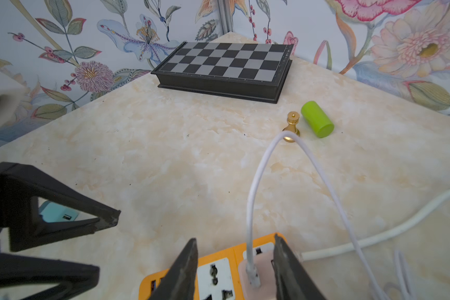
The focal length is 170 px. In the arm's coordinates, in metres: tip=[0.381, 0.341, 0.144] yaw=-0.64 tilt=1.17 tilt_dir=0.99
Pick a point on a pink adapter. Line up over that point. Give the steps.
Pink adapter: at (258, 279)
Going straight down, the gripper lands at: (245, 267)
Error right in the picture ≈ 0.009 m
Error up in the picture ≈ -0.007 m
Picture right, in the arm's axes = (cos(yaw), sin(yaw)) = (cos(-0.64), sin(-0.64)) = (0.802, -0.597)
Picture up, in the arm's axes = (-sin(yaw), cos(yaw)) = (0.597, 0.802)
Move = error right × picture right + error up × picture up = 0.009 × (0.802, -0.597) + (-0.007) × (0.597, 0.802) = (0.003, -0.011) m
Goal = tip + move = (0.381, 0.341) + (0.003, -0.011) = (0.384, 0.330) m
Distance to move = √(0.003² + (-0.011)²) = 0.011 m
Lined up to begin with (within 0.02 m)? 0.011 < 0.02, so yes
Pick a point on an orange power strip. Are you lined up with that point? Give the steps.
Orange power strip: at (216, 279)
Going straight down, the gripper lands at: (245, 267)
Error right in the picture ≈ -0.033 m
Error up in the picture ≈ -0.002 m
Picture right, in the arm's axes = (cos(yaw), sin(yaw)) = (cos(-0.64), sin(-0.64)) = (0.802, -0.597)
Picture up, in the arm's axes = (-sin(yaw), cos(yaw)) = (0.597, 0.802)
Move = error right × picture right + error up × picture up = -0.033 × (0.802, -0.597) + (-0.002) × (0.597, 0.802) = (-0.028, 0.018) m
Goal = tip + move = (0.381, 0.341) + (-0.028, 0.018) = (0.353, 0.359) m
Distance to move = √((-0.028)² + 0.018²) = 0.033 m
Lined up (within 0.02 m)? 0.033 ≥ 0.02, so no
